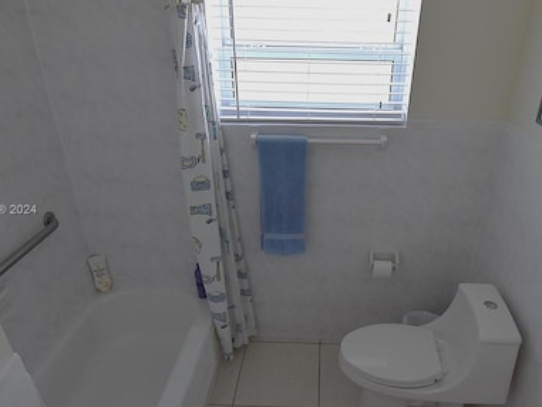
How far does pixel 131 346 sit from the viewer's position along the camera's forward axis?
7.54ft

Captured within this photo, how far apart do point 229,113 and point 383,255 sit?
1019 millimetres

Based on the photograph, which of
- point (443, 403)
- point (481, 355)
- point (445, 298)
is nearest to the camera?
point (481, 355)

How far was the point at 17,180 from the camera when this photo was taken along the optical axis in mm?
1753

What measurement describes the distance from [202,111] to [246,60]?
1.03 ft

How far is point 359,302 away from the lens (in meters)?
2.22

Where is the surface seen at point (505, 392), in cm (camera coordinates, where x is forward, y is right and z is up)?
(153, 92, -74)

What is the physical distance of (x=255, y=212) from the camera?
2.06 metres

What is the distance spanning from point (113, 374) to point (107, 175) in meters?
0.99

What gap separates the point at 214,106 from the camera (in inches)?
70.3

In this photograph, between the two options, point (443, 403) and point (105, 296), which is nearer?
point (443, 403)

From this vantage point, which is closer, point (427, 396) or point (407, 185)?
point (427, 396)

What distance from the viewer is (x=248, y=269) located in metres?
2.20

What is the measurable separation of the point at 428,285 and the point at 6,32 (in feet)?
7.11

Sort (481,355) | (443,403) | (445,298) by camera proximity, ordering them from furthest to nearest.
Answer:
(445,298), (443,403), (481,355)

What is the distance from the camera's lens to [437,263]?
2.06 metres

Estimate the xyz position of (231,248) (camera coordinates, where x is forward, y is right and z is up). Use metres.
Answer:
(2.03, -0.18, -0.22)

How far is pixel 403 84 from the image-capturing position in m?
1.76

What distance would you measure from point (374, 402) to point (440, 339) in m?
0.40

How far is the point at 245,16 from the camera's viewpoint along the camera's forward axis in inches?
67.7

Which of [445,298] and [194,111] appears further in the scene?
[445,298]

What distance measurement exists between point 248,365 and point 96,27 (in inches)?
68.7

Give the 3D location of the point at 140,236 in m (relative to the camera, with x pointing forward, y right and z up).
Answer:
(2.19, -0.66, -0.17)
